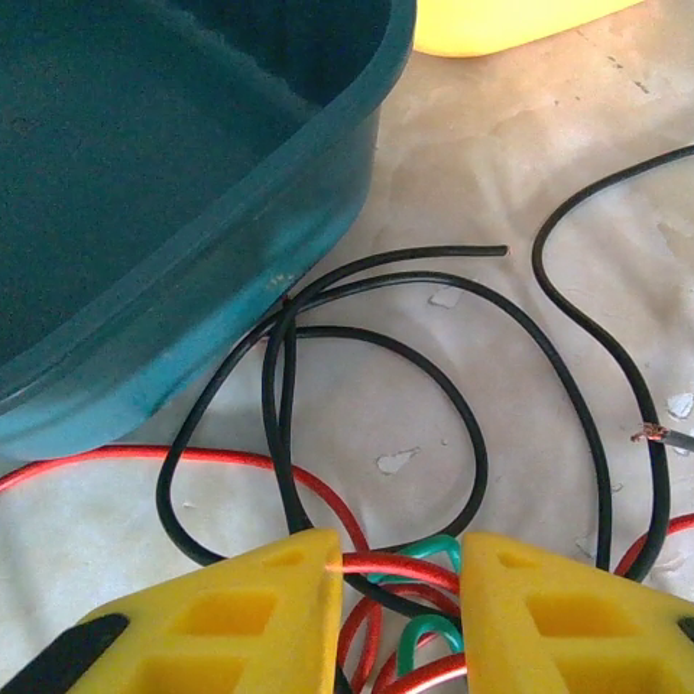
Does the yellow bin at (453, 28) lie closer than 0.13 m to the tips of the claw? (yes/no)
no
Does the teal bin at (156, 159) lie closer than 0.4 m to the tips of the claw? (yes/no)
yes
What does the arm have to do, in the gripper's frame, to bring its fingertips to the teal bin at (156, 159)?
left 0.078 m / up 0.048 m / forward 0.119 m
